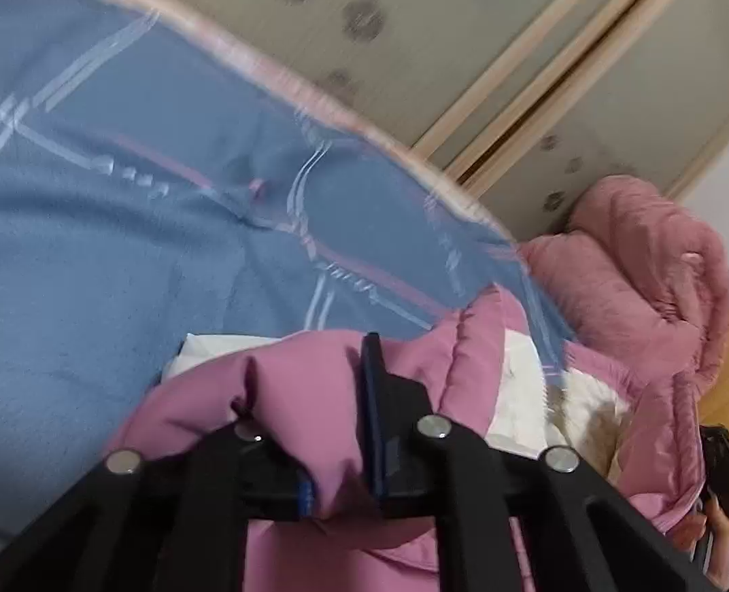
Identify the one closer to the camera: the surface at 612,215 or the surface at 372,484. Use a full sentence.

In the comparison between the surface at 612,215 and the surface at 372,484, the closer to the camera is the surface at 372,484.

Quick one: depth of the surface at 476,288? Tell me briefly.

The surface at 476,288 is at a depth of 0.68 metres.

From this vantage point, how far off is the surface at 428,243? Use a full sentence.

Looking through the camera, the surface at 428,243 is about 0.64 metres away.

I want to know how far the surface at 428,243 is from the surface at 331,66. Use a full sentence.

The surface at 428,243 and the surface at 331,66 are 0.45 metres apart.

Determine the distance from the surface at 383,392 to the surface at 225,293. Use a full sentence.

The surface at 383,392 and the surface at 225,293 are 0.17 metres apart.

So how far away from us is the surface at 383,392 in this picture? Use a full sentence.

The distance between the lens and the surface at 383,392 is 0.10 metres.

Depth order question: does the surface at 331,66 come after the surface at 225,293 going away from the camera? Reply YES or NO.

YES

